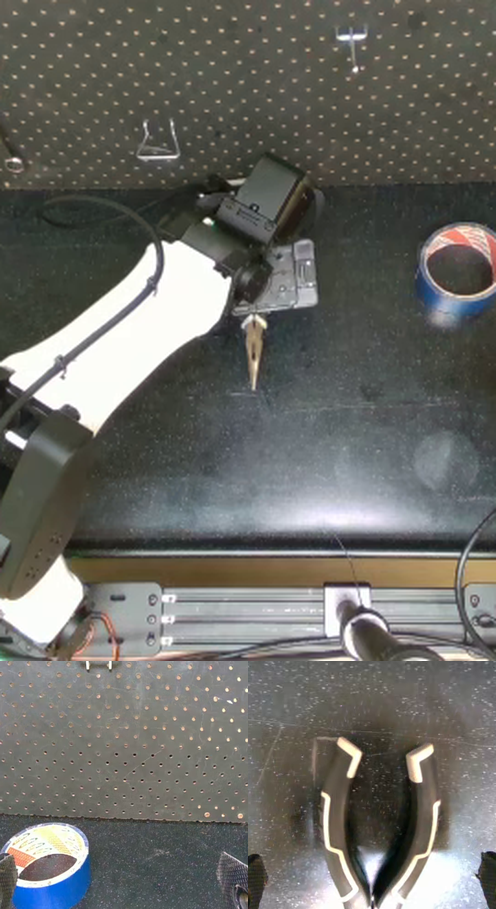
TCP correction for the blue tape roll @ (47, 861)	Left 92 mm; down 144 mm
